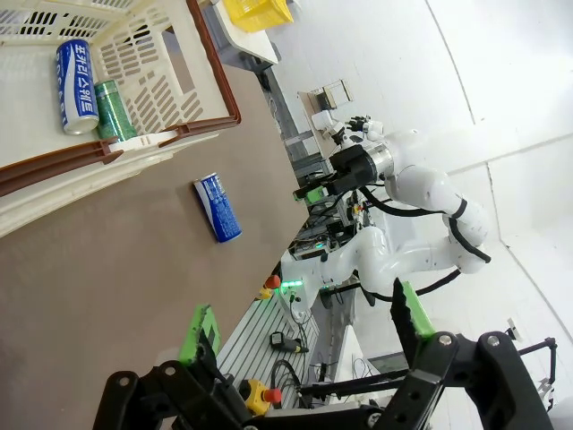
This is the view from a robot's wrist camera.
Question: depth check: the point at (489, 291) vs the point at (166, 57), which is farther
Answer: The point at (489, 291)

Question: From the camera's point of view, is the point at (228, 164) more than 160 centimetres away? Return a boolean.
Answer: False

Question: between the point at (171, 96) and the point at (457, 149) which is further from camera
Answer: The point at (457, 149)

